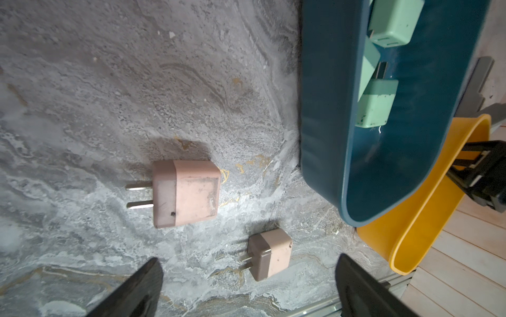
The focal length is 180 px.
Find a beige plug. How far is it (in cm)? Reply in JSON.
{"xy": [269, 246], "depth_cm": 18.4}
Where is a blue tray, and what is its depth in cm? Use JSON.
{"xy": [364, 167], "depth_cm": 23.2}
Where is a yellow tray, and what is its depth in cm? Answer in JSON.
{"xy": [401, 234], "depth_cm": 23.0}
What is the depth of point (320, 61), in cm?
13.0
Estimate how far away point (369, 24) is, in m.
0.16
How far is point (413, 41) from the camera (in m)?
0.18
